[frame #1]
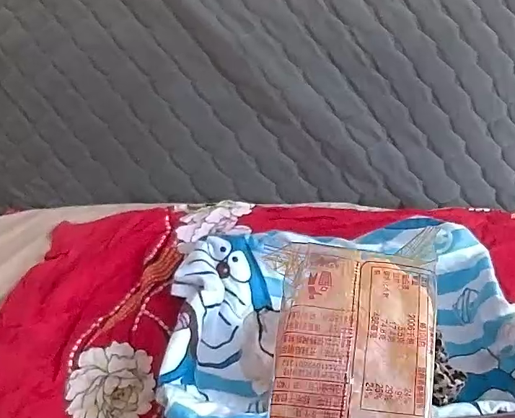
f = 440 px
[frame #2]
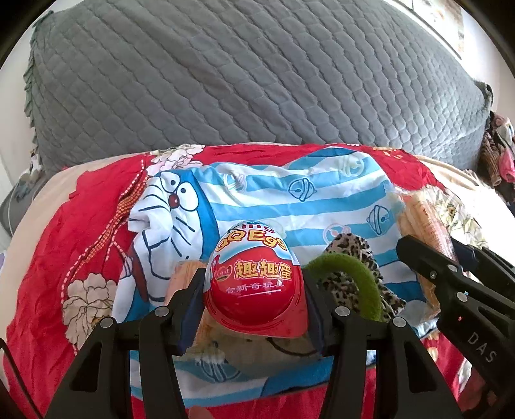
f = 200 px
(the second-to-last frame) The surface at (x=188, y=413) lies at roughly twenty-eight centimetres from the camera.
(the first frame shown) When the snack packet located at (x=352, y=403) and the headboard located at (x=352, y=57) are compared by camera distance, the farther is the headboard.
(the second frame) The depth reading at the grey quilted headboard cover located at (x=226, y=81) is thirty-four centimetres.
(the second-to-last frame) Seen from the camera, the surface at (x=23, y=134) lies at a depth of sixty-seven centimetres.
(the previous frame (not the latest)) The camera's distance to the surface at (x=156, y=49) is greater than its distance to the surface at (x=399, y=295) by fifty-three centimetres.
